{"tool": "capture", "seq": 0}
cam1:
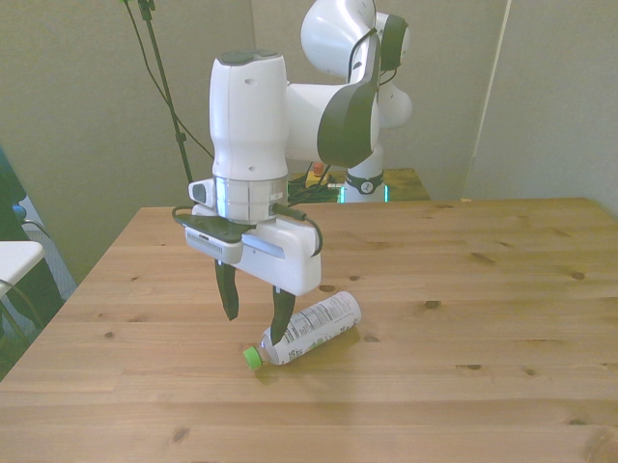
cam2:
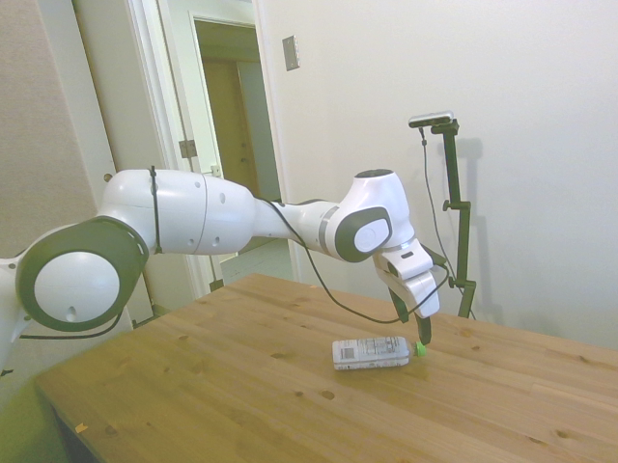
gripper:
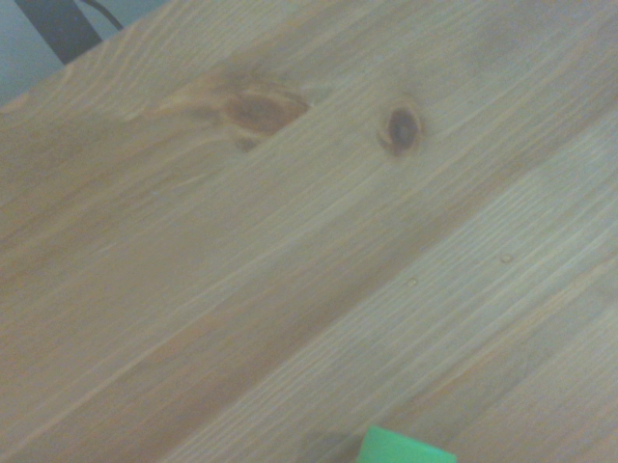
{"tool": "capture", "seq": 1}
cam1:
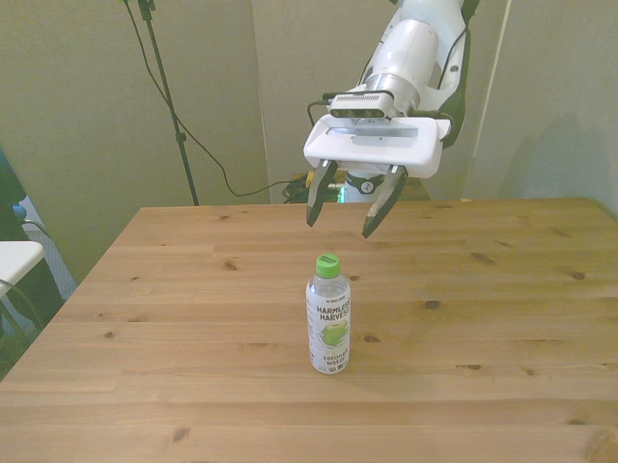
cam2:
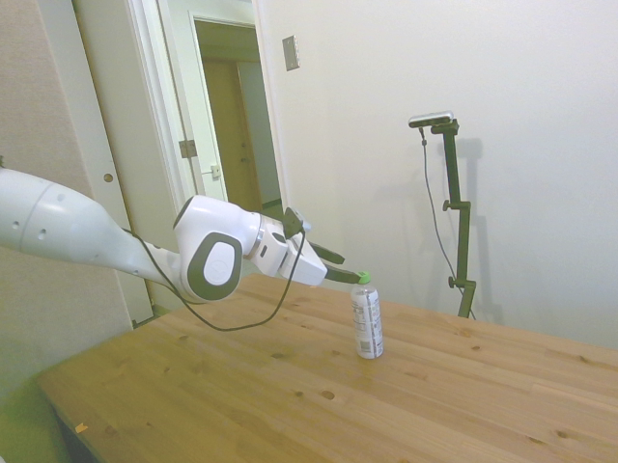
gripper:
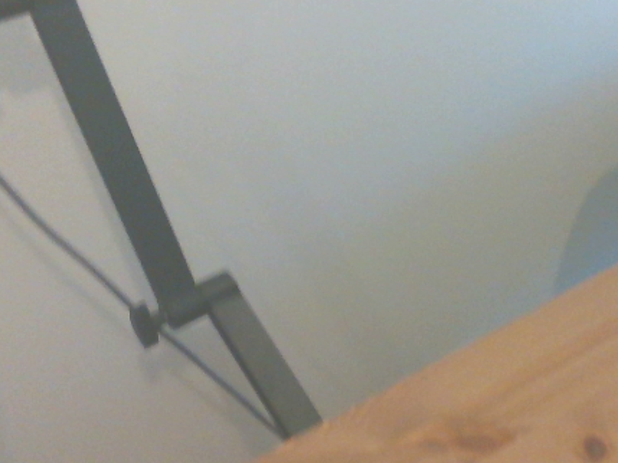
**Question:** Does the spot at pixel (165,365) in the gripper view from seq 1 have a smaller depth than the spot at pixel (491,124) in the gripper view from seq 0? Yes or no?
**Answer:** No.

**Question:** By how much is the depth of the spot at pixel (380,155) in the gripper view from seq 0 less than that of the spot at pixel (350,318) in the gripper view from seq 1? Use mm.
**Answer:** 560

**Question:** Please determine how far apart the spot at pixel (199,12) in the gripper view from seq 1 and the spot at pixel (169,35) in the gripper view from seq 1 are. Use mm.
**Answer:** 26

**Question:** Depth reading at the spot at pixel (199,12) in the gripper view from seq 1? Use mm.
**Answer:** 613

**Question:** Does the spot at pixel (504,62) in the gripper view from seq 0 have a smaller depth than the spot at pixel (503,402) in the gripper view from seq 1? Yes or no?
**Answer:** Yes.

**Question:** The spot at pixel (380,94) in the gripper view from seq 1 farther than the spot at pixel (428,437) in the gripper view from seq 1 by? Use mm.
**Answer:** 248

